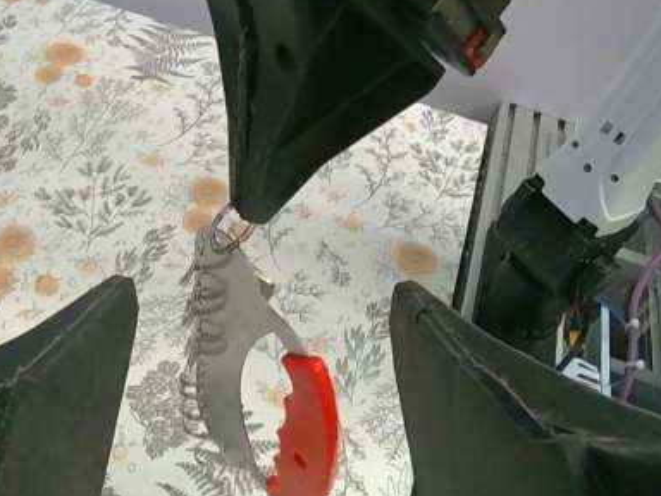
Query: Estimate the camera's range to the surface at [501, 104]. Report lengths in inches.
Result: Roughly 32.3in from the viewpoint.
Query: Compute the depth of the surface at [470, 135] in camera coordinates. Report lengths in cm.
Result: Its depth is about 76.4cm.
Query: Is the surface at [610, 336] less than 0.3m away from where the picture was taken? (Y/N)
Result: N
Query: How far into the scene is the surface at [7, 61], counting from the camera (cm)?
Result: The camera is 69.6cm from the surface at [7, 61].
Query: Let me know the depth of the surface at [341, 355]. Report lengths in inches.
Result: Its depth is about 21.4in.
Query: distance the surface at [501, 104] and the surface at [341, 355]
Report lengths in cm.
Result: ~42.9cm
